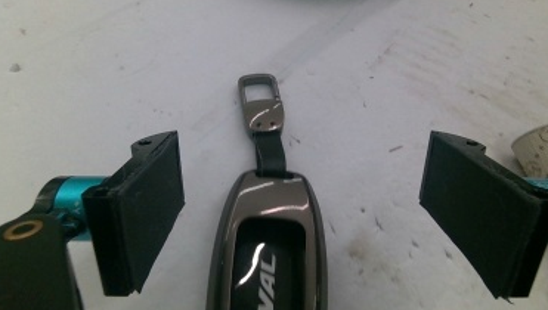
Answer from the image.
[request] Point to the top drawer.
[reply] I can't tell, because I don't see any top drawer.
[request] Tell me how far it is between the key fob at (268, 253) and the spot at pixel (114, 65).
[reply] Just about 0.142m.
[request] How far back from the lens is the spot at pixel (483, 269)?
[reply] It's 0.077m away.
